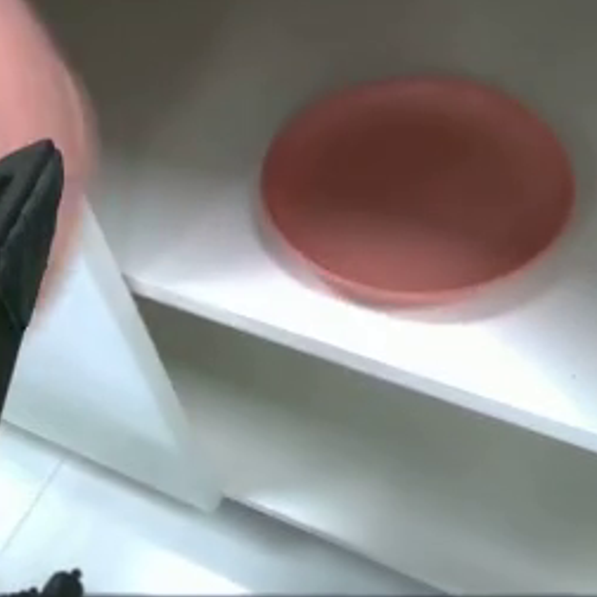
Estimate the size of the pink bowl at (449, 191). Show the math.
Real size ≈ 15.6 cm
Opposite edges: (261, 191), (572, 191)
Size in pixels = 572 - 261 = 311 px
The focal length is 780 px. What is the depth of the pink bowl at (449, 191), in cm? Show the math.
Depth = focal length × real size / size in pixels = 780 × 15.6 / 311 = 39.1 cm
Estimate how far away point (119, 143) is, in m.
0.472
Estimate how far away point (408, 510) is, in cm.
57.7
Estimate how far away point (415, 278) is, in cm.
36.4
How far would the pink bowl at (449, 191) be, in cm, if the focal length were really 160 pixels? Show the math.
Depth = focal length × real size / size in pixels = 160 × 15.6 / 311 = 8.0 cm
